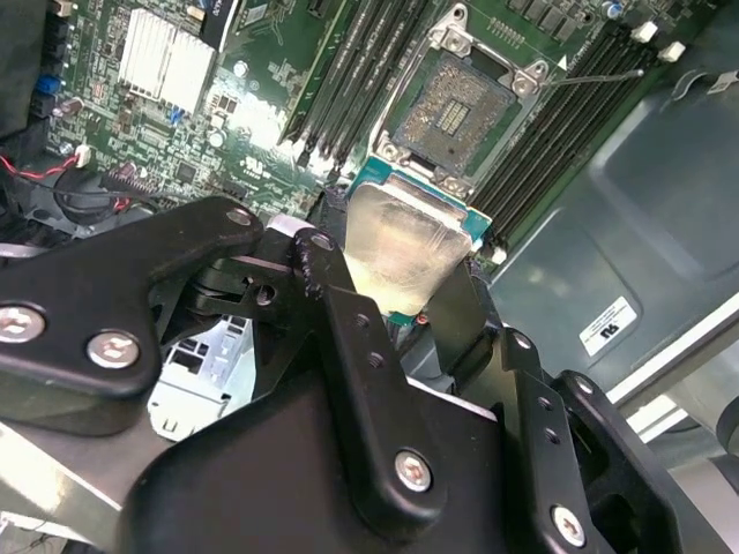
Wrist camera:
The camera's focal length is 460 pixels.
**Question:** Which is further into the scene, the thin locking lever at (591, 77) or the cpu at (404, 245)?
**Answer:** The thin locking lever is farther.

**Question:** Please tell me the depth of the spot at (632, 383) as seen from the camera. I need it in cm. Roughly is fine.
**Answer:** Estimated at 19 cm.

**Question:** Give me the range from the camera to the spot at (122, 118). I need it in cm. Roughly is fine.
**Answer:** That's 28 cm.

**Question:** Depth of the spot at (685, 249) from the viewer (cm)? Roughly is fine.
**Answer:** Approximately 20 cm.

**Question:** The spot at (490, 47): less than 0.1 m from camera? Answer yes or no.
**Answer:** No

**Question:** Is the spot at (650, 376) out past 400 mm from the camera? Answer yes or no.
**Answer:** No

